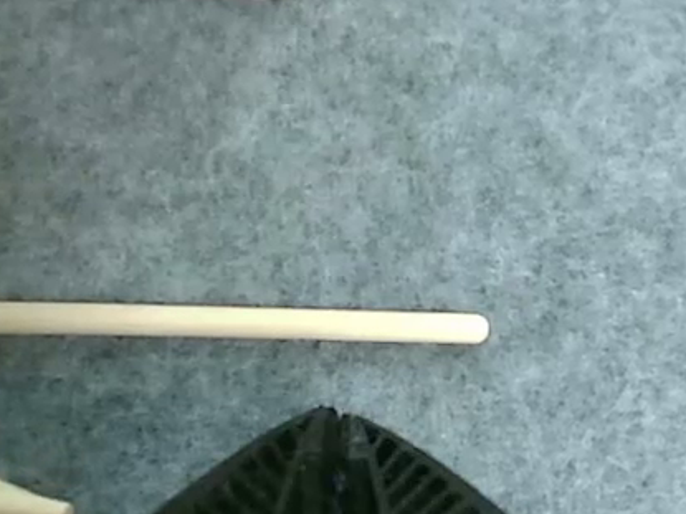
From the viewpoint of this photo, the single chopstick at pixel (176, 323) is 13.7 centimeters away.
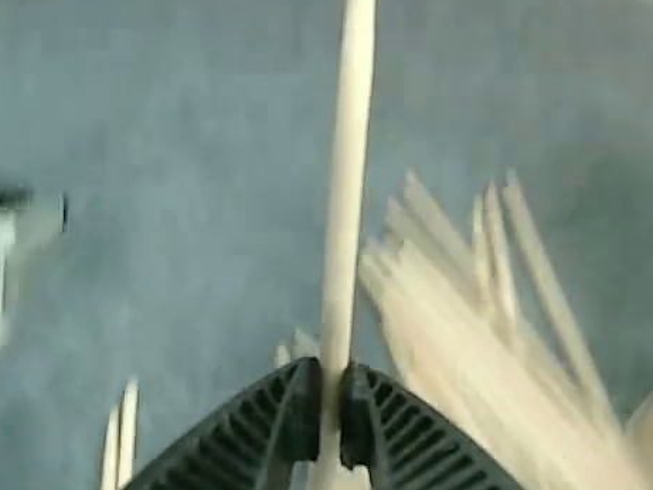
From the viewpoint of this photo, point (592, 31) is 41.7 centimeters away.
